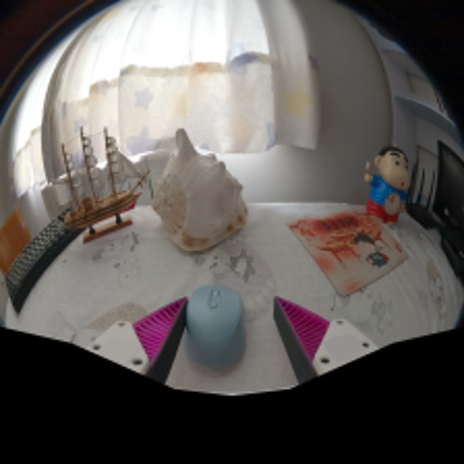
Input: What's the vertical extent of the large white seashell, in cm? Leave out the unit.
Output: 15.5
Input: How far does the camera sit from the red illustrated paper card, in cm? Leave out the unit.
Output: 28.8
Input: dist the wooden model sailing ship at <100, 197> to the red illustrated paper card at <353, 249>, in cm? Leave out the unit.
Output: 51.6
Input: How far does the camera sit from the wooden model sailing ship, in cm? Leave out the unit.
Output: 29.9
